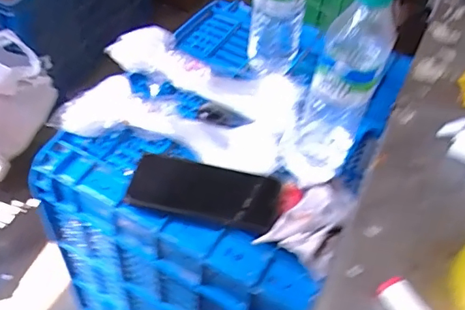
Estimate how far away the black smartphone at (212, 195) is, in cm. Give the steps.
Edges: (133, 173), (279, 211)
Physical span parallel to the image plane ≈ 16.7 cm
Span in the image = √((279 - 133)² + (211 - 173)²) = 151 px
Focal length ≈ 490 px
Depth = focal length · physical span / span in the image = 490 · 16.7 / 151 = 54.2 cm
